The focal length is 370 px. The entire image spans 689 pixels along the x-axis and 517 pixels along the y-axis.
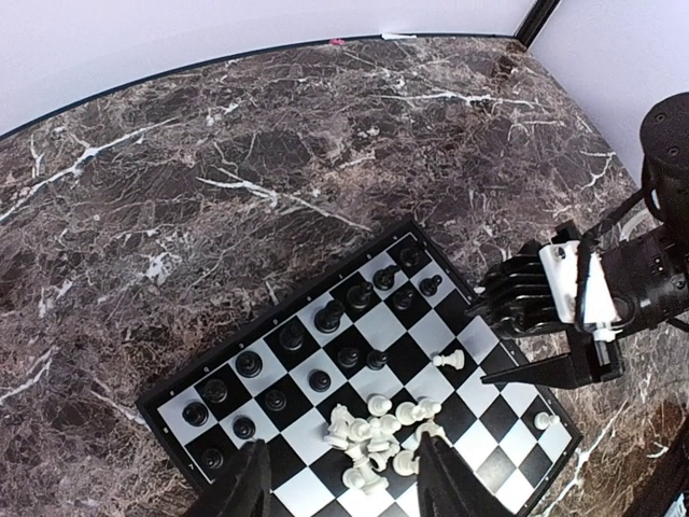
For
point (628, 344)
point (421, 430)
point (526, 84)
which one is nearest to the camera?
point (421, 430)

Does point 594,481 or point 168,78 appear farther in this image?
point 168,78

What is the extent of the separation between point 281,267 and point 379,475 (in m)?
0.184

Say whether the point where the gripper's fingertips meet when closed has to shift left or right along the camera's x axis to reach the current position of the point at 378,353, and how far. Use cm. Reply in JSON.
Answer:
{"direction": "right", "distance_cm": 3.0}

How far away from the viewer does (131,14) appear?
0.304 metres

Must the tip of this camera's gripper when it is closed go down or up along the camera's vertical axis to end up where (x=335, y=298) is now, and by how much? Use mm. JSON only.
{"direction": "up", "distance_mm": 24}

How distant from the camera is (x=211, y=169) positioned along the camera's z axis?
0.334 metres

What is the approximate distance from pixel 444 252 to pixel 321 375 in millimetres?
170

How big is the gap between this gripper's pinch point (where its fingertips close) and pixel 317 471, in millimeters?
172

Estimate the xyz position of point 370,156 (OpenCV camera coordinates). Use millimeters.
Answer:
(37, -108, 375)

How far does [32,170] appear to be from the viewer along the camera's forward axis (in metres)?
0.297

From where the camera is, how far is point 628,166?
0.519 metres

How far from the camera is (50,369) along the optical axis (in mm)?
234

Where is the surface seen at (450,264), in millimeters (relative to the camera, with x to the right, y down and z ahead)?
(104, 4, 322)

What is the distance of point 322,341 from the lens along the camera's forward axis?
274 mm

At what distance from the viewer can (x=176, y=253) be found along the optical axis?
0.971ft

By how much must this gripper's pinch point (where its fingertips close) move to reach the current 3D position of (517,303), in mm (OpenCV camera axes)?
(78, -35, 56)

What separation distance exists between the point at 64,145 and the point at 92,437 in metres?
0.299

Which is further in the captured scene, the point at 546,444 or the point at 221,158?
the point at 221,158

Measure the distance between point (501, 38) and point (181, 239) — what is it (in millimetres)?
691

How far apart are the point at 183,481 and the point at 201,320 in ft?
0.423

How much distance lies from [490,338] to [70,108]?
1.697 ft

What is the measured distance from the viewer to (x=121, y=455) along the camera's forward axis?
22.3cm

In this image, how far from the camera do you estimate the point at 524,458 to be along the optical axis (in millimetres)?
260

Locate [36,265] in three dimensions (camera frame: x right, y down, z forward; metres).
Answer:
(-0.275, 0.005, 0.263)

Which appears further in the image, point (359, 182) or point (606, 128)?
point (606, 128)

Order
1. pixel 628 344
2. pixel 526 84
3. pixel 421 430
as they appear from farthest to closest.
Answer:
pixel 526 84, pixel 628 344, pixel 421 430
